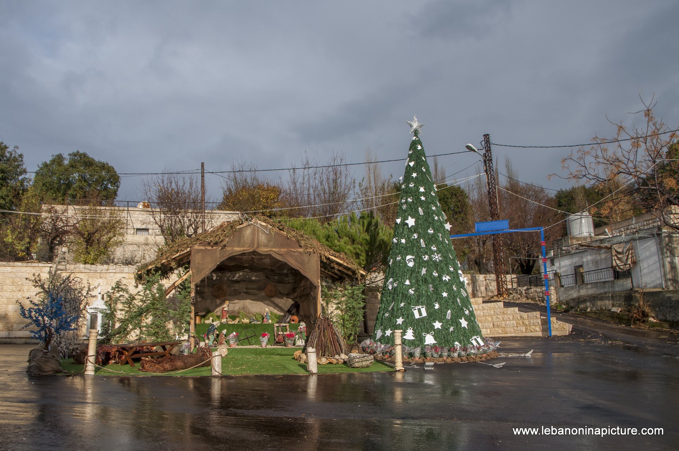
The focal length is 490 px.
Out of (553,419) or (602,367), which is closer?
(553,419)

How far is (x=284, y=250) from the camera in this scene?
1502 cm

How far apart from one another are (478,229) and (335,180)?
13.5 metres

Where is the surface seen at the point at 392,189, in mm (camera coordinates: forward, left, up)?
(34688, -3776, 2542)

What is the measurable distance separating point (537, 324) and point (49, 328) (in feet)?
56.1

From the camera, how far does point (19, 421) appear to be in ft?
19.0

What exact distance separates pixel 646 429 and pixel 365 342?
8234 millimetres

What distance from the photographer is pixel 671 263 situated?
70.3 feet

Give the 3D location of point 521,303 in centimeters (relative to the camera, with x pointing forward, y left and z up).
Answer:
(2844, -1065, -455)

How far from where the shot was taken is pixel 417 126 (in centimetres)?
1473

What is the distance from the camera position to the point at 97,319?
50.0 ft

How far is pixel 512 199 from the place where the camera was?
40.5 m

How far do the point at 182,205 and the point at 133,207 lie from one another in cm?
487

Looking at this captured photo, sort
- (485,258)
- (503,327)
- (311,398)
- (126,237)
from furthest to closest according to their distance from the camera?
(485,258) → (126,237) → (503,327) → (311,398)

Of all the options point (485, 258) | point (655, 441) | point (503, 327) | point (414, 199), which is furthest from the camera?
point (485, 258)

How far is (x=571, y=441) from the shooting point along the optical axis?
5.45 meters

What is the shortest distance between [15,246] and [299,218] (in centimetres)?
1695

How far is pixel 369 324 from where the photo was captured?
18984 mm

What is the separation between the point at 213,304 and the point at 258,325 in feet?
6.74

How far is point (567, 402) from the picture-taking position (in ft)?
24.1

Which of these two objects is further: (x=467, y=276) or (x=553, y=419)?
(x=467, y=276)

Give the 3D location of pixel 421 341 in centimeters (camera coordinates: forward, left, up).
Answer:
(1245, -209, -297)

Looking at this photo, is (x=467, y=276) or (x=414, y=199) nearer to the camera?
(x=414, y=199)
